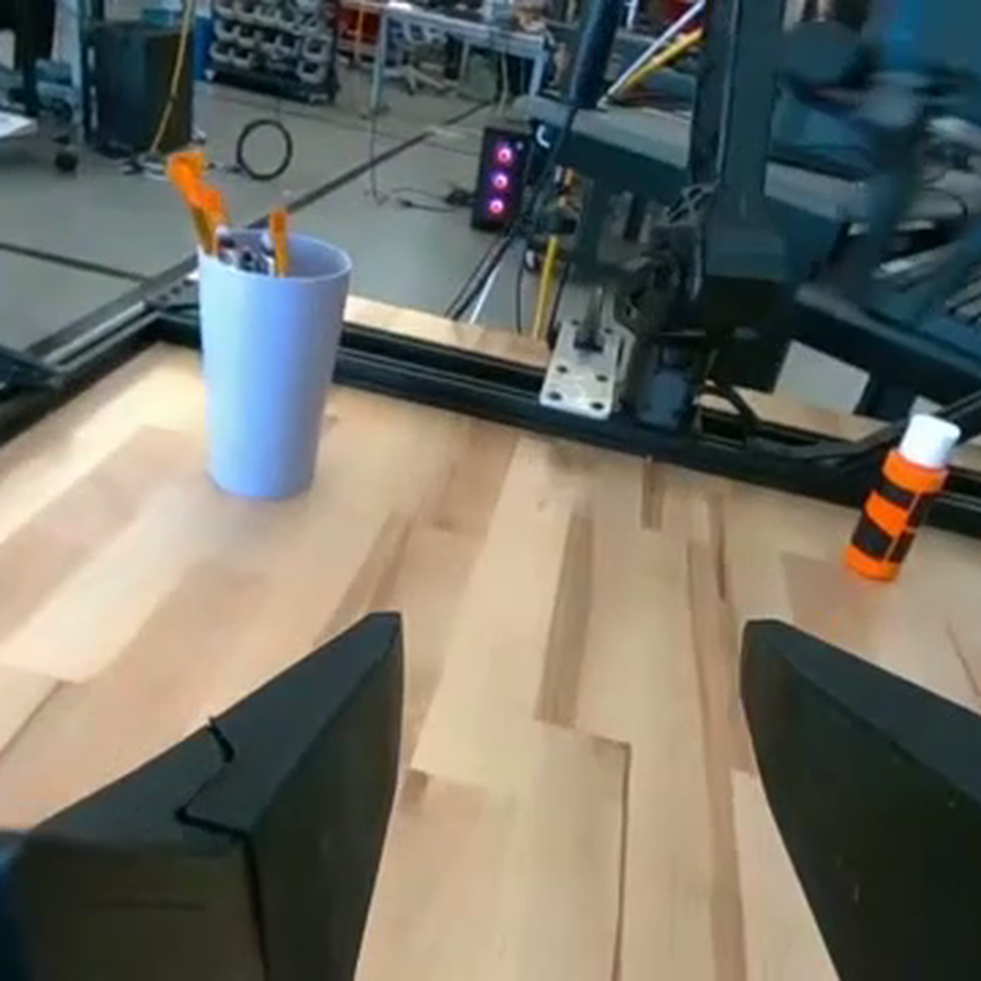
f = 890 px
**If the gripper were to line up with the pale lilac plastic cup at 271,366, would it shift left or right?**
The lateral correction needed for the pale lilac plastic cup at 271,366 is to the left.

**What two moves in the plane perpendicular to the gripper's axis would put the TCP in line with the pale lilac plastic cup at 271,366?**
Aligning the claw with the pale lilac plastic cup at 271,366 in the gripper's frame takes 4.9 inches left and 1.3 inches down.

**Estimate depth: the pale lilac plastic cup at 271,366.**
In this image, the depth of the pale lilac plastic cup at 271,366 is roughly 17.5 inches.

